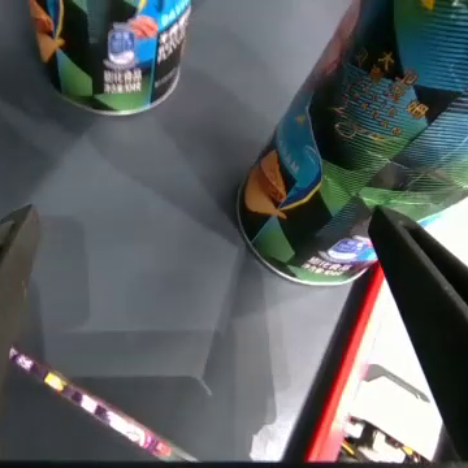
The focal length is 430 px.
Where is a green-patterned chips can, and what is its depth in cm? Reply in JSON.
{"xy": [111, 40], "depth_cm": 16.8}
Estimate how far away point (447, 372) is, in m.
0.093
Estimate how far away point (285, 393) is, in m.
0.163
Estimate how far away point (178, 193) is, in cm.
19.5
